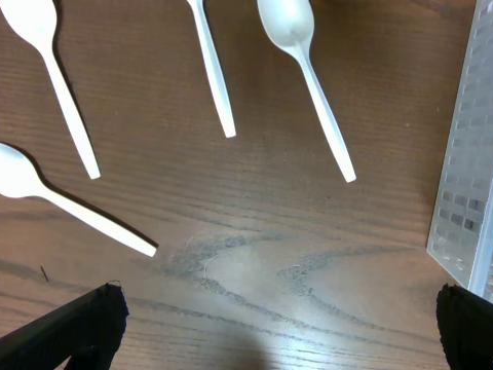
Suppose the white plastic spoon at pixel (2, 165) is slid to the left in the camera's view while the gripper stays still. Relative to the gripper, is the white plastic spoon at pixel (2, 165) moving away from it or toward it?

Away from it

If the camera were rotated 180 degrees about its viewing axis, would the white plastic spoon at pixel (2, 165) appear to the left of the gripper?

No

